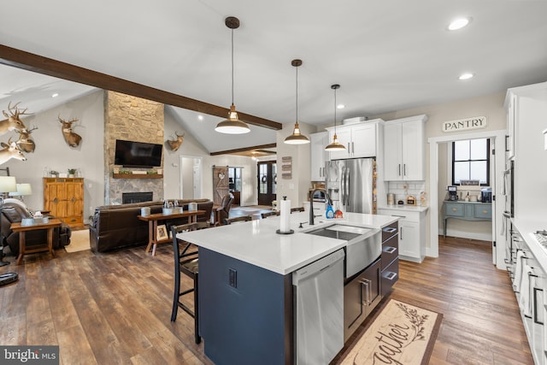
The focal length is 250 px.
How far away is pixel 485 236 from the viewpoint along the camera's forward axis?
531 cm

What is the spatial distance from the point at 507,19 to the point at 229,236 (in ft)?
9.49

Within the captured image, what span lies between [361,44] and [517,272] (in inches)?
106

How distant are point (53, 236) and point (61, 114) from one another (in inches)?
175

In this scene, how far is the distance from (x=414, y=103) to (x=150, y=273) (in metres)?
4.98

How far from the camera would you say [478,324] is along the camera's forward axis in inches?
91.5

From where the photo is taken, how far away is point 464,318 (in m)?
2.43

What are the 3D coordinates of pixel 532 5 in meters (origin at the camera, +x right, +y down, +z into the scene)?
(1.97, -1.34, 1.89)

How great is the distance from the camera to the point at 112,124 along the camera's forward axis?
740 centimetres

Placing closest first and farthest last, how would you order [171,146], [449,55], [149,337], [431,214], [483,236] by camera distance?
1. [149,337]
2. [449,55]
3. [431,214]
4. [483,236]
5. [171,146]

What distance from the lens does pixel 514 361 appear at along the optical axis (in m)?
1.86

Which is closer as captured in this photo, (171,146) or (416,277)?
(416,277)

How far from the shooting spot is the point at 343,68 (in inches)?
116

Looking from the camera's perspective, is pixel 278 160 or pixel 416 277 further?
pixel 278 160

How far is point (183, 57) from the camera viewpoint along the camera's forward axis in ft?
8.77

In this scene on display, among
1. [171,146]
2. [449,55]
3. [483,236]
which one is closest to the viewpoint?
[449,55]

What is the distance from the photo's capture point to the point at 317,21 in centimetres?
209

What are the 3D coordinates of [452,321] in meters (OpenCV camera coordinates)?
(1.71, 1.33, 2.37)

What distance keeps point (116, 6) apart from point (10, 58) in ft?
4.83

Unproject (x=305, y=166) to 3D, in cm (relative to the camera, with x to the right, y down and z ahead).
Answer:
(72, -36, 558)

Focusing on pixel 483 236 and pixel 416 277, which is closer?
pixel 416 277

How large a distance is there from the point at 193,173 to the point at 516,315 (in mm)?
10890

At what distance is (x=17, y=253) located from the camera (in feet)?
13.9
